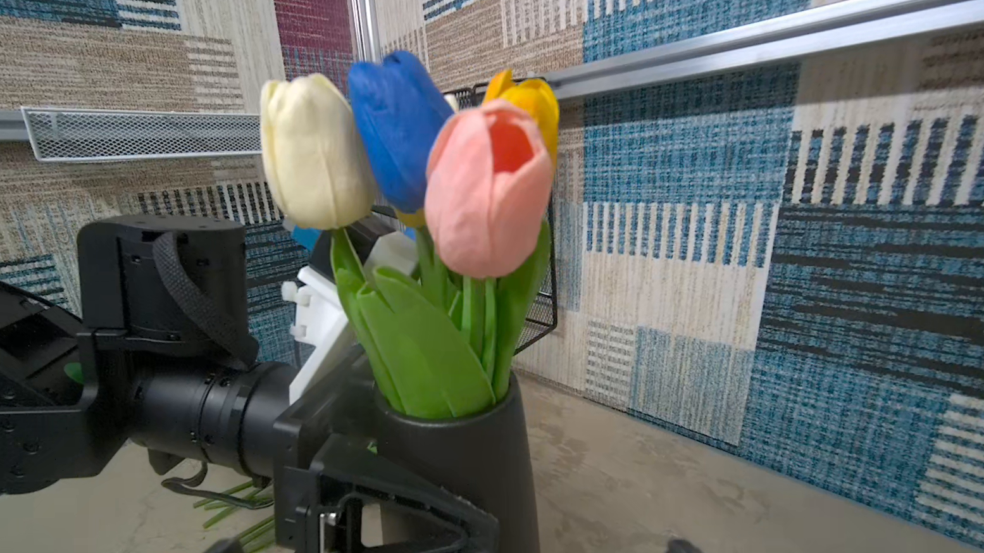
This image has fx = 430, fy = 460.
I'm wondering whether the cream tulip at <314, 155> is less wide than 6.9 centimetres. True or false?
true
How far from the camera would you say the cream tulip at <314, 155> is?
13.5 centimetres
